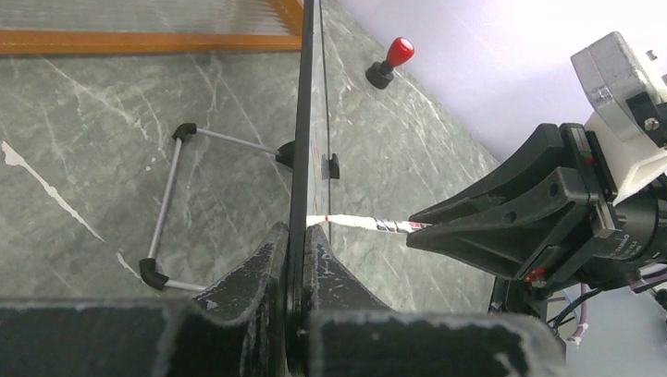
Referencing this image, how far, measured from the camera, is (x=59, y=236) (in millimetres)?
261

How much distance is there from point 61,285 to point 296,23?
0.452m

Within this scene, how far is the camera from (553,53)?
0.664 m

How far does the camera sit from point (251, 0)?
554 mm

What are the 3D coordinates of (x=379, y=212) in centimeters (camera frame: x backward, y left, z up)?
(-46.7, -5.3, -2.7)

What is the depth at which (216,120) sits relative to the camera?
1.304 ft

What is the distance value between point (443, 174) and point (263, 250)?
52.1 cm

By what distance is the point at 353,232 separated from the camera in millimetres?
424

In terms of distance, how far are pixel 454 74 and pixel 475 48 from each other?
5.9cm

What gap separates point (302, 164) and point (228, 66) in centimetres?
36.3

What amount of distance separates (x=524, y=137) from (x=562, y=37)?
182 millimetres

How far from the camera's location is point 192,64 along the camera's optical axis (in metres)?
0.421

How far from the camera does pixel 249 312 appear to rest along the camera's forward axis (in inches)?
2.65

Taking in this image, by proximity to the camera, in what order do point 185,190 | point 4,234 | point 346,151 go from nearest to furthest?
1. point 4,234
2. point 185,190
3. point 346,151

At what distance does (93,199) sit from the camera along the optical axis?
0.941 ft

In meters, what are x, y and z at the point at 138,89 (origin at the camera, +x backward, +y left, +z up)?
(-0.363, 0.182, 0.093)

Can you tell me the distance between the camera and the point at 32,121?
0.953ft

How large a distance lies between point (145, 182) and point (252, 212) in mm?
94

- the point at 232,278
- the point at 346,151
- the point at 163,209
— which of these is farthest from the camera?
the point at 346,151

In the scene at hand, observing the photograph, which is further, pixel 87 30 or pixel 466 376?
pixel 87 30

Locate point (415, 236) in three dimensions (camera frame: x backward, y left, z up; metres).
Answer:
(-0.295, -0.060, -0.035)

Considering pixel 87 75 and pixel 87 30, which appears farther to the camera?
pixel 87 30

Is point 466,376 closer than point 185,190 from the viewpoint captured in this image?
Yes
